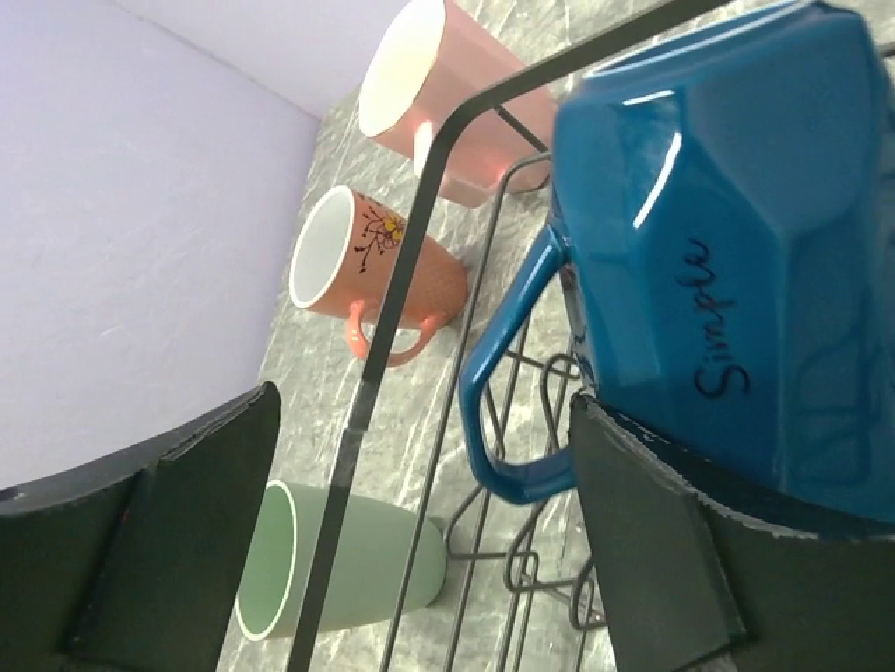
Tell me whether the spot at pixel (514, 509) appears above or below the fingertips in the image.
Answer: below
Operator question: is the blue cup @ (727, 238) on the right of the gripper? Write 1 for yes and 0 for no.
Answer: 1
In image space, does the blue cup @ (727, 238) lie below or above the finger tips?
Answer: above
